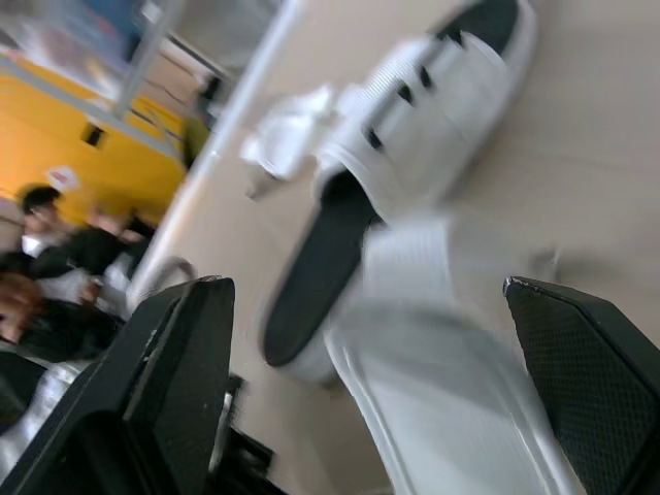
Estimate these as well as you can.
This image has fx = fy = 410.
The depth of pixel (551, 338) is 83 millimeters.
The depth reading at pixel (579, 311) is 73 millimeters.
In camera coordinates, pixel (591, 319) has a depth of 70 millimeters.
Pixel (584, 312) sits 72 millimeters from the camera.
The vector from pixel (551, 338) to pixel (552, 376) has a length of 8 millimeters.
